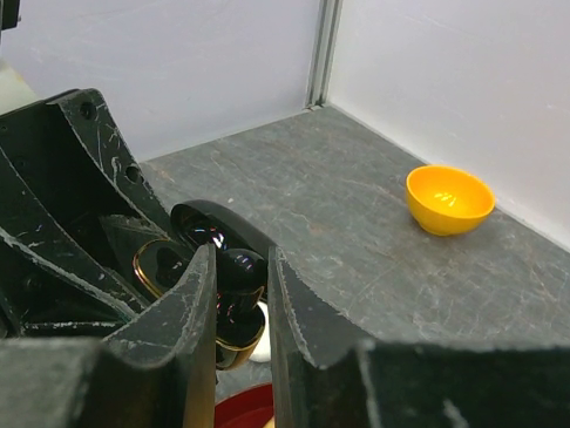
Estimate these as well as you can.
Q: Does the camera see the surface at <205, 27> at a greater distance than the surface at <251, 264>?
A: Yep
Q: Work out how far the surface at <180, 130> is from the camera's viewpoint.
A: I'd estimate 0.798 meters.
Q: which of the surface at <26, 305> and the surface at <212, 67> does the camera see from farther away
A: The surface at <212, 67> is further away.
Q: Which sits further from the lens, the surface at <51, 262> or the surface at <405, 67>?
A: The surface at <405, 67> is further.
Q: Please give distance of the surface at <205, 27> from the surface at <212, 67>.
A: 0.070 meters
